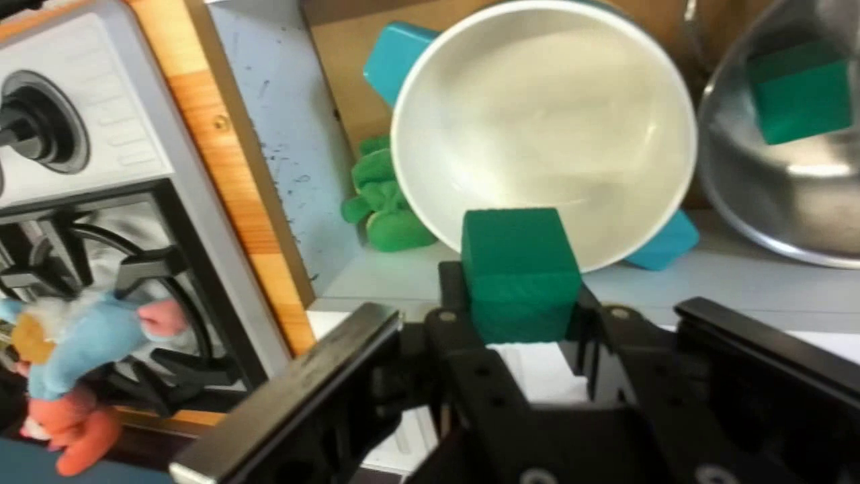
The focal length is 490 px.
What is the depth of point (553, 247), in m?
0.149
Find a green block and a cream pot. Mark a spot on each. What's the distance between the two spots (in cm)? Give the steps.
Green block: pixel (521, 261), depth ~ 14.5 cm
Cream pot: pixel (544, 121), depth ~ 25.2 cm
Offset in the image plane ~ 7.5 cm
Depth offset = 25.2 - 14.5 = 10.7 cm
Distance = sqrt(offset in the image plane**2 + depth offset**2) = sqrt(7.5**2 + 10.7**2) = 13.1 cm
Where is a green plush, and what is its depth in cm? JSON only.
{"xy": [392, 208], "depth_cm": 29.0}
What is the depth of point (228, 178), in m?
0.231
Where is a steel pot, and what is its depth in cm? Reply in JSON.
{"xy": [732, 189], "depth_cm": 20.2}
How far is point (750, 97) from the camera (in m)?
0.200
